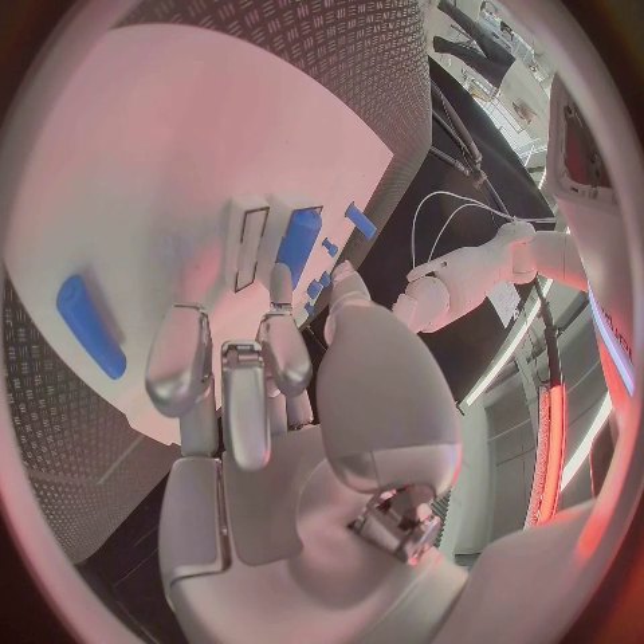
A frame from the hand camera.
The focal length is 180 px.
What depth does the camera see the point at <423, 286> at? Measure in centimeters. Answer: About 29.9cm
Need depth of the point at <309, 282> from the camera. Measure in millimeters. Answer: About 290mm
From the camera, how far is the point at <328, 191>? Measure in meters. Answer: About 0.161m
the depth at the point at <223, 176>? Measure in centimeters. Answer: About 7.3cm
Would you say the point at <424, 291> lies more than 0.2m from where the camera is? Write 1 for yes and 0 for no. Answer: 1
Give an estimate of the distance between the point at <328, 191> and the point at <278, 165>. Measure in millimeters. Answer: About 77mm
